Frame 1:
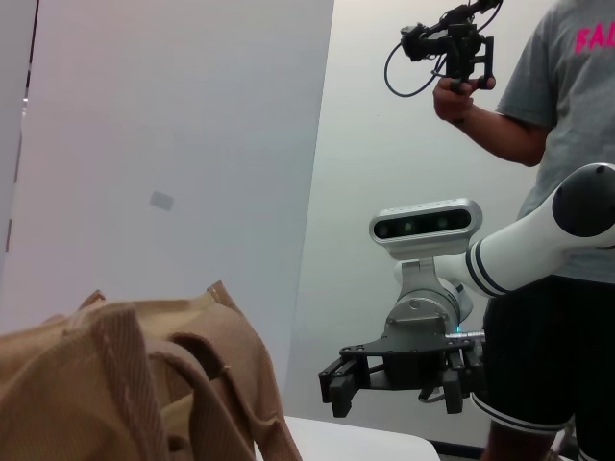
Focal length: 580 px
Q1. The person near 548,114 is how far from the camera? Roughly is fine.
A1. That's 1.06 m.

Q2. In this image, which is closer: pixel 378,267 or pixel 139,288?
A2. Pixel 139,288 is the nearer one.

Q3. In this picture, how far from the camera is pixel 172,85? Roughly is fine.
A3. I'd estimate 0.85 m.

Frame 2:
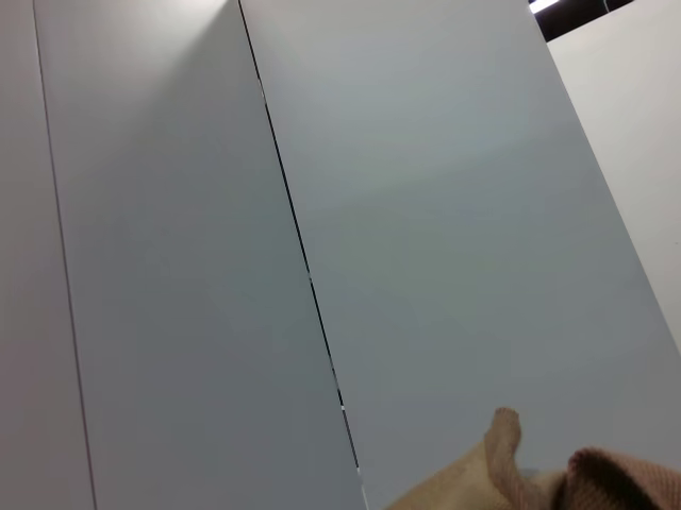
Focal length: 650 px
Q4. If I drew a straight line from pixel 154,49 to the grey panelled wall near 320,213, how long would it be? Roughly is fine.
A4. About 0.32 m.

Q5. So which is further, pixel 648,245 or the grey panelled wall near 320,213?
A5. pixel 648,245

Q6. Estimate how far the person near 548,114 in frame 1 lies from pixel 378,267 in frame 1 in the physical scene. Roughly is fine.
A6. Around 1.05 m, point to point.

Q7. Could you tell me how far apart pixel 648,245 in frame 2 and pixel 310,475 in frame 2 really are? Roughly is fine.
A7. My estimate is 1.04 m.

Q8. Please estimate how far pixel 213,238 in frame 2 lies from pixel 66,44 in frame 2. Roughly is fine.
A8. I'd say 0.25 m.

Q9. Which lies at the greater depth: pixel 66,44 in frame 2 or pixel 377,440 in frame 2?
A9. pixel 377,440 in frame 2

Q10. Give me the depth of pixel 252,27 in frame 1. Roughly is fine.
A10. It's roughly 0.84 m from the lens.

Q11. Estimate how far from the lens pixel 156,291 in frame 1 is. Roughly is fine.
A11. 0.89 m, roughly.

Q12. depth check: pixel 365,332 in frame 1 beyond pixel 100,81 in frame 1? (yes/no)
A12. Yes.

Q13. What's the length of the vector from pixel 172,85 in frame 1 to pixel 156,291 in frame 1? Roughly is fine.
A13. Somewhere around 0.31 m.

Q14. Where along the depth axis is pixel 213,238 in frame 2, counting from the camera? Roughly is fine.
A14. Roughly 0.75 m from the viewpoint.

